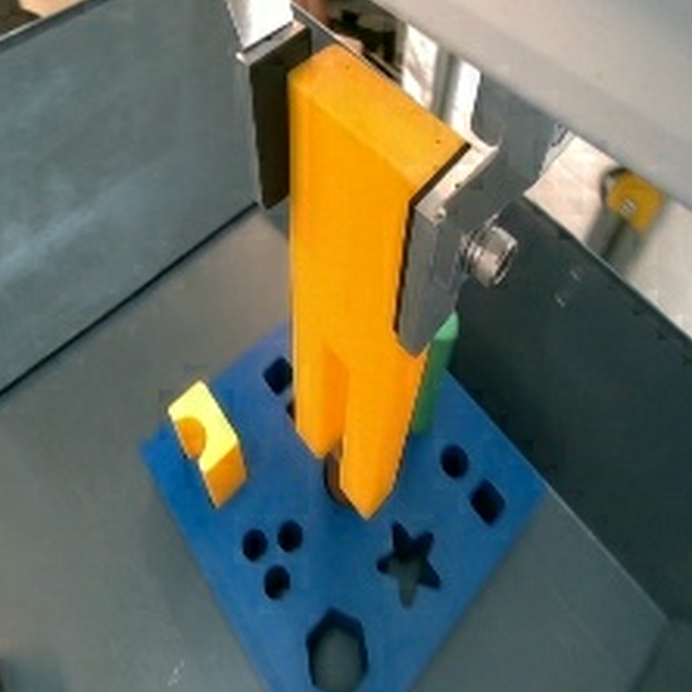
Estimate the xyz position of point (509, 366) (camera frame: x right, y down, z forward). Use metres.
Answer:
(0.144, 0.013, 0.434)

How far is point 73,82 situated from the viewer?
0.467 meters

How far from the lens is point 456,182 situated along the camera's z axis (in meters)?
0.112

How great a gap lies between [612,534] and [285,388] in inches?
11.48

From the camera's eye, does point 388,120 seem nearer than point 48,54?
Yes

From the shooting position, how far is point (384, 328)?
152 millimetres

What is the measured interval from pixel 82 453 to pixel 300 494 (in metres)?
0.211

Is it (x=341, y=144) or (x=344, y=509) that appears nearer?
(x=341, y=144)

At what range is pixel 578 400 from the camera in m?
0.398

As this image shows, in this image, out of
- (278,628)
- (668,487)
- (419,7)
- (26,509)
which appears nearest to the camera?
(419,7)

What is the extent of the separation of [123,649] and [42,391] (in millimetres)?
207

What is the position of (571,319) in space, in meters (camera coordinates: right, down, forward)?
(0.175, -0.015, 0.383)

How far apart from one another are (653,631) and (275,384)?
0.339 m

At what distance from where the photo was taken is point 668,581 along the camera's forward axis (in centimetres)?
38.6

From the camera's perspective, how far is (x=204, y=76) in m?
0.532

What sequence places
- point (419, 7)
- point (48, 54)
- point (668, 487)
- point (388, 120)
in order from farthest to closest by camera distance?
1. point (48, 54)
2. point (668, 487)
3. point (388, 120)
4. point (419, 7)

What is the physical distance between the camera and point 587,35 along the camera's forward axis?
0.220ft

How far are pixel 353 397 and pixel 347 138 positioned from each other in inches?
3.20

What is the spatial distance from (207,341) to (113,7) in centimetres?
27.5

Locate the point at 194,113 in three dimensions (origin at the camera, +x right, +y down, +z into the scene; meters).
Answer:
(-0.167, -0.193, 0.528)

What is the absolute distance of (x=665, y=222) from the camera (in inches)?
14.90

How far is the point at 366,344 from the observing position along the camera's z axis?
16.4 centimetres

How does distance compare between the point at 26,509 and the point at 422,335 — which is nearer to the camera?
the point at 422,335
